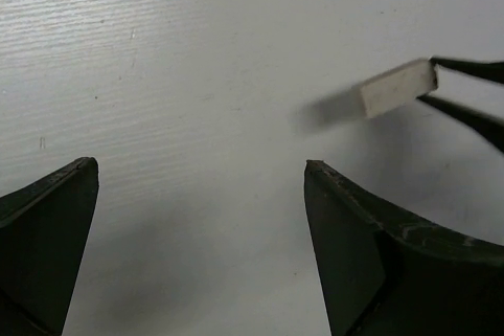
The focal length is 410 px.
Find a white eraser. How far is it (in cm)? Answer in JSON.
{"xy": [396, 87], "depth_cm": 24.7}
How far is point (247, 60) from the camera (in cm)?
27.9
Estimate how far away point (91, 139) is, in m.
0.242
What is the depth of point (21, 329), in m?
0.093
